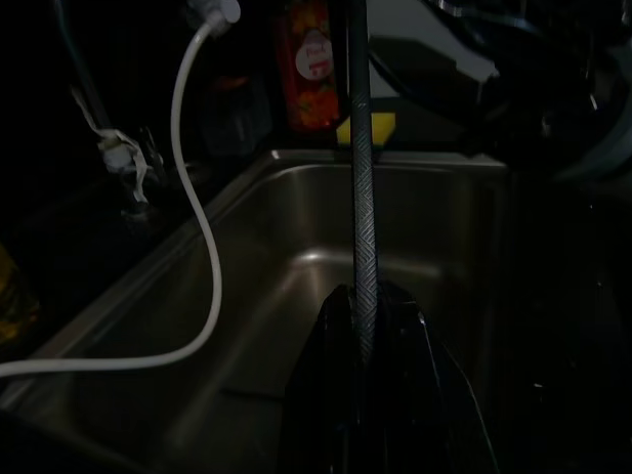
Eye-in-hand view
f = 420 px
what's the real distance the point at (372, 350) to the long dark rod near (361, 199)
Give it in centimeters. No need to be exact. My estimate is 3 centimeters.
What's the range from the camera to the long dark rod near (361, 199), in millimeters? 89 millimeters.
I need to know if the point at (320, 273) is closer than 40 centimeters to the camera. No
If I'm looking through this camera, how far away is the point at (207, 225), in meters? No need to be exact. The point at (207, 225) sits about 0.53 meters away.
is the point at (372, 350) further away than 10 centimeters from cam No
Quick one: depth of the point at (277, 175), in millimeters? Looks like 677 millimeters.
